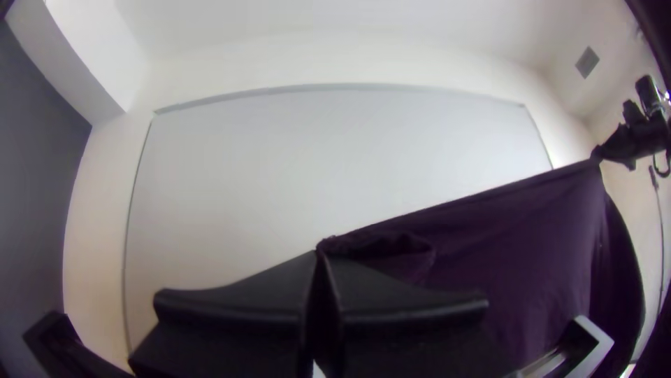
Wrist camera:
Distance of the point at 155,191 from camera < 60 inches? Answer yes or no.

Yes

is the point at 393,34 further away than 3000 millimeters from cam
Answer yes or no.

No

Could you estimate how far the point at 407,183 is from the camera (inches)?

28.9

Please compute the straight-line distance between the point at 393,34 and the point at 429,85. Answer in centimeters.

41.5

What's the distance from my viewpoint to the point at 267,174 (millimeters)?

770

